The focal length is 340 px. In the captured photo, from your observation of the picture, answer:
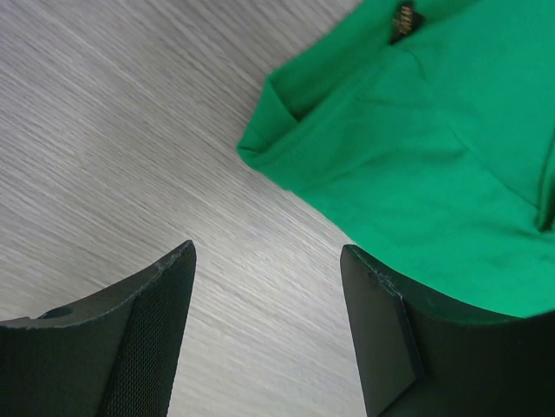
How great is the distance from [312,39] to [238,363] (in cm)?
20.9

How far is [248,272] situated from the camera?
20.9 cm

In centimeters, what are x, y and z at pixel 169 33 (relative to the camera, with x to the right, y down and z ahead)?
(-4.9, -8.0, 15.3)

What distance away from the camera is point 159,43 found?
0.506ft

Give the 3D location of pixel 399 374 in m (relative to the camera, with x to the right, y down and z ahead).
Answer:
(0.030, 0.041, 0.085)

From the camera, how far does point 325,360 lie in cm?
24.5

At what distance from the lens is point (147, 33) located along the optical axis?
0.152m

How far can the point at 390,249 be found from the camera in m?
0.208

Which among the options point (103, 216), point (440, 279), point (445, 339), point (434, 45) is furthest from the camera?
point (440, 279)

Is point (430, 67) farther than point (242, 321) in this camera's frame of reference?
No

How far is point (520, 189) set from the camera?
0.197 metres

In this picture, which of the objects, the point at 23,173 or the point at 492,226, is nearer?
the point at 23,173

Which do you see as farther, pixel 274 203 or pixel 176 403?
pixel 176 403

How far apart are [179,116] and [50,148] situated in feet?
0.221

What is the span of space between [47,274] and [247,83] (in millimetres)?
160

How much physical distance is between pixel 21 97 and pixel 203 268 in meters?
0.125

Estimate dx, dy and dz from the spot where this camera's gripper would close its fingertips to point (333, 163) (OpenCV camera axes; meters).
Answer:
(0.032, -0.042, 0.028)

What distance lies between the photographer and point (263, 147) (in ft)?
0.557

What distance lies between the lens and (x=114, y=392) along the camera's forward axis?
0.239ft

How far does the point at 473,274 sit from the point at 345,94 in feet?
0.488

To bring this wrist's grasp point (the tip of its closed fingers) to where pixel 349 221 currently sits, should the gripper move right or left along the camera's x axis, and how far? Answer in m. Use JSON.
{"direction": "right", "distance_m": 0.044}

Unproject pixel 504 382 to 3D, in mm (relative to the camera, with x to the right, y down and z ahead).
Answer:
(35, 27, 52)

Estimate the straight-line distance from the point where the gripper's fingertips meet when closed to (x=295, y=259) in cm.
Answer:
6.1

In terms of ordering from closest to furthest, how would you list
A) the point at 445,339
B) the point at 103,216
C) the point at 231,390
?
the point at 445,339
the point at 103,216
the point at 231,390

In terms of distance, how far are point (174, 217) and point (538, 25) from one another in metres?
0.207

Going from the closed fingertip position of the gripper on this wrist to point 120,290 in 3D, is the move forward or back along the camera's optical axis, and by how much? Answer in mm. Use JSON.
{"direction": "back", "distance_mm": 57}

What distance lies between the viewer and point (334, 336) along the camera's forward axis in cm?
23.6
